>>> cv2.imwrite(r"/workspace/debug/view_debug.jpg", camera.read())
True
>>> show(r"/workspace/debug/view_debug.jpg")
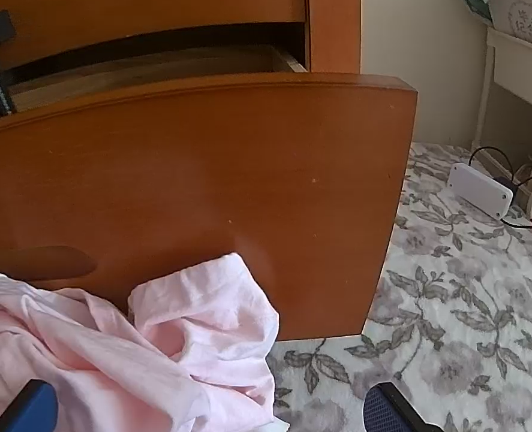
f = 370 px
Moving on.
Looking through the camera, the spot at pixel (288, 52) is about 34.5 centimeters away.
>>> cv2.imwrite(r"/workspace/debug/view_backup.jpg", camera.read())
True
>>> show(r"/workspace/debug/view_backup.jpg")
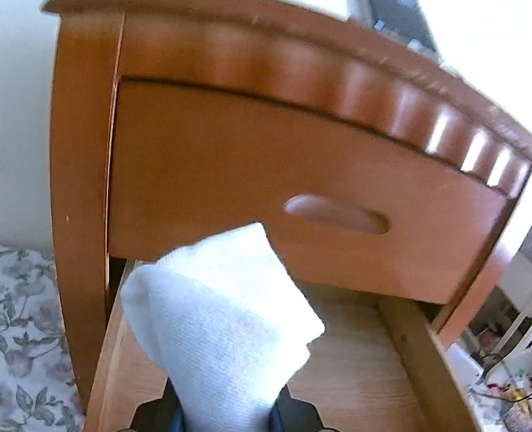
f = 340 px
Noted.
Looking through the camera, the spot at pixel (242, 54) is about 20.4 centimeters away.
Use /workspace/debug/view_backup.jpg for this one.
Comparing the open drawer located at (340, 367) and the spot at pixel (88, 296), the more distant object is the open drawer located at (340, 367).
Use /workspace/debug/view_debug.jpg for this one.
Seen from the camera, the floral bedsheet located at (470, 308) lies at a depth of 37.0 centimeters.
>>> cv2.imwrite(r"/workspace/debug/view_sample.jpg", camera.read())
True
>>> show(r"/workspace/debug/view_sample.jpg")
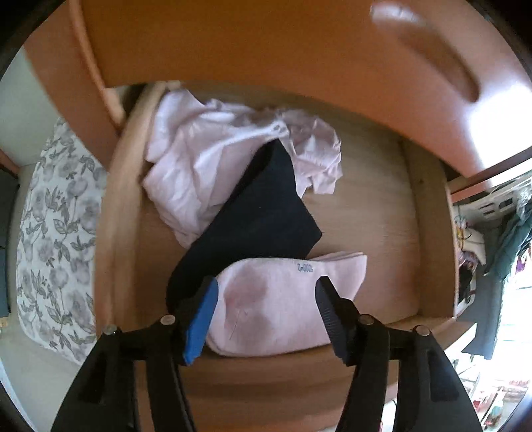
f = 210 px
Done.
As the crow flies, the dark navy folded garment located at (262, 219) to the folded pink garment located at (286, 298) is 6.2 centimeters.
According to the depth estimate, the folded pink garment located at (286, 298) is 14.4 centimeters from the camera.
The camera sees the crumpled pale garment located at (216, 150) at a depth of 13.9 centimeters.
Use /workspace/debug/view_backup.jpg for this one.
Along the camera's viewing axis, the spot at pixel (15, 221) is 59.7 centimeters out.
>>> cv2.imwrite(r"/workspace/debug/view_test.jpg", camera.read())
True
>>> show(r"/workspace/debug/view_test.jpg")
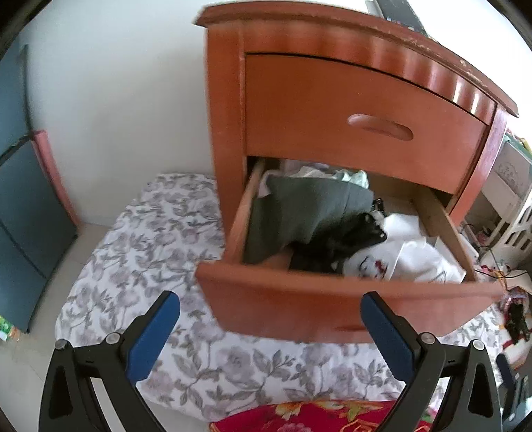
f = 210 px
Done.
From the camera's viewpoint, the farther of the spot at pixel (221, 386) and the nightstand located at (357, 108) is the spot at pixel (221, 386).
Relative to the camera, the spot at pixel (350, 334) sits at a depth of 21.1 centimeters.
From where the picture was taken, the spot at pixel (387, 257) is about 20.7 centimeters away.
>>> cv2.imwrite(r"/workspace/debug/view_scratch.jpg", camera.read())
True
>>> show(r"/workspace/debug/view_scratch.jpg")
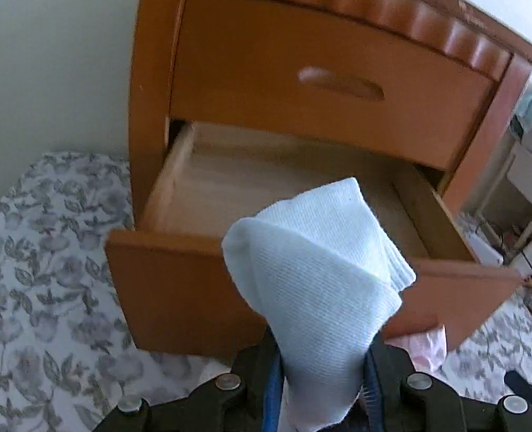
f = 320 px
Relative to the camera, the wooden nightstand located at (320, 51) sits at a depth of 30.1 centimeters.
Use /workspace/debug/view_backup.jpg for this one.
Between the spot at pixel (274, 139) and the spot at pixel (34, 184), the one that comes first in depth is the spot at pixel (274, 139).
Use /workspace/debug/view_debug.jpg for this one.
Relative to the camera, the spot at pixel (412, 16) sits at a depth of 59.9 centimeters.
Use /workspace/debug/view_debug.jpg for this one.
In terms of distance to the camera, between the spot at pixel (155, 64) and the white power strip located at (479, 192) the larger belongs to the white power strip located at (479, 192).
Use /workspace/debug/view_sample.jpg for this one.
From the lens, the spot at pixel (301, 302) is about 14.7 centimeters away.
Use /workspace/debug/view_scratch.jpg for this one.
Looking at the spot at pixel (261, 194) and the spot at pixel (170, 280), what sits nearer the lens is the spot at pixel (170, 280).
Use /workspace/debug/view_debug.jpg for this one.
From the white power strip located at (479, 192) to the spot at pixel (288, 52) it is 38.5 centimeters.
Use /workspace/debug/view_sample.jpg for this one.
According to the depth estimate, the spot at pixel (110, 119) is 9.7 centimeters from the camera.
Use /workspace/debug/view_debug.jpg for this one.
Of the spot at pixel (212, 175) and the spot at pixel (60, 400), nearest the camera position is the spot at pixel (60, 400).
